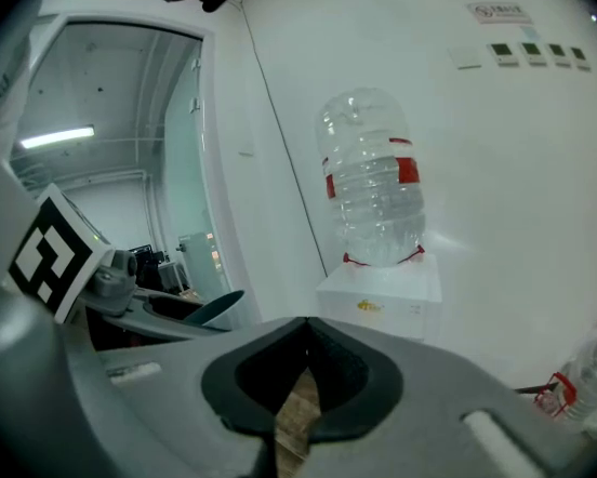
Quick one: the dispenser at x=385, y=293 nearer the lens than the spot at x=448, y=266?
yes

